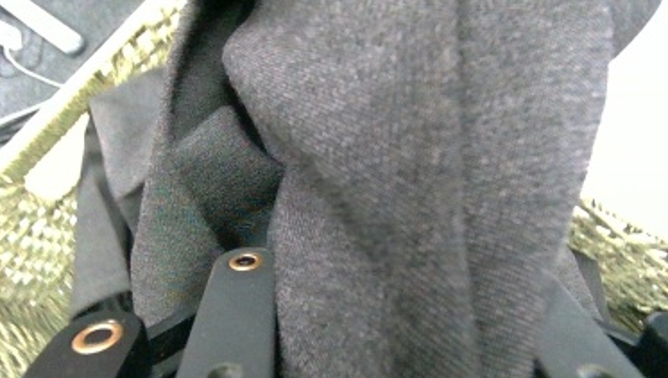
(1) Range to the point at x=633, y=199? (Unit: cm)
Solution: 30.1
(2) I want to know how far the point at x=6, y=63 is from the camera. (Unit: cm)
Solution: 129.0
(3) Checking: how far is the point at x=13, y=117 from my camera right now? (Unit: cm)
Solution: 121.5
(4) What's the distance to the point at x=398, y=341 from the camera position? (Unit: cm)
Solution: 5.7
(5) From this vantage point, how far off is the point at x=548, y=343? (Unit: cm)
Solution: 6.3
